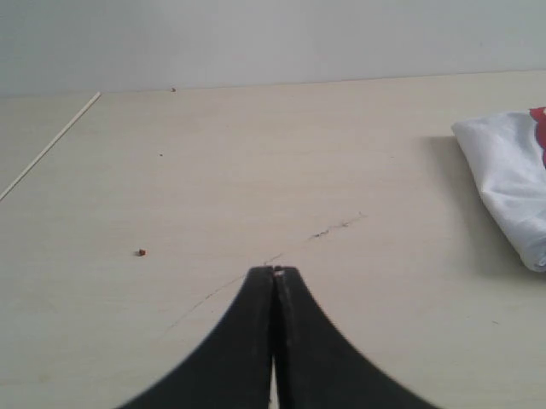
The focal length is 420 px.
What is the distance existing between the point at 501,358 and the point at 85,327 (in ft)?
0.959

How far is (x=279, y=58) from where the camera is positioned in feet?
2.137

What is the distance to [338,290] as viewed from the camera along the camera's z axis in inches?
12.96

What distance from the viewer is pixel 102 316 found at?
0.328 meters

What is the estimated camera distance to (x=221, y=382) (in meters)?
0.065

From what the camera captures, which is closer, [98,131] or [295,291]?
[295,291]

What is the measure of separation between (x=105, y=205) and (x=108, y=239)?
5.6 cm

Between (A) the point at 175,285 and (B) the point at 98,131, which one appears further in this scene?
(B) the point at 98,131

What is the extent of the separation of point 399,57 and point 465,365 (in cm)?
49.5

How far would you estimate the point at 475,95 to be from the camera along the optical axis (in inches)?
23.25

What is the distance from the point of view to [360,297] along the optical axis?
0.322 meters

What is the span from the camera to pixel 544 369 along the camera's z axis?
26.5 centimetres

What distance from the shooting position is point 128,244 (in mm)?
393

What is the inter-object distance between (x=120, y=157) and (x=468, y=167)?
405mm

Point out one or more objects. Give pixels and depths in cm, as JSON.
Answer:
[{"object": "thin dark scratch", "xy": [337, 227], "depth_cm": 39.0}]

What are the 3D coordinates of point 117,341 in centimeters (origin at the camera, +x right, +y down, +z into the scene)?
(-11.2, 11.3, 30.9)

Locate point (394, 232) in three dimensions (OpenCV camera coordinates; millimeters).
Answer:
(110, 42, 378)

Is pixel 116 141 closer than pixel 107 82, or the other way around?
pixel 116 141
